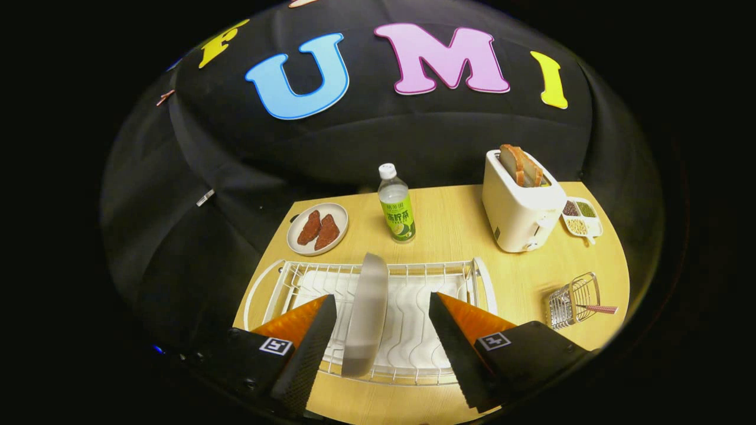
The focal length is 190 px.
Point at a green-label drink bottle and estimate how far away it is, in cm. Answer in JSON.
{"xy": [392, 189], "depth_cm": 35.3}
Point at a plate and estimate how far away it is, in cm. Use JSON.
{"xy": [332, 208], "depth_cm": 59.8}
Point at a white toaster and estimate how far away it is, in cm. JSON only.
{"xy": [523, 208], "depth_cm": 26.4}
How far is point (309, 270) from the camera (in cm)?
43.6
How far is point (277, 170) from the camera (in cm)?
62.3
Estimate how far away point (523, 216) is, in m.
0.274
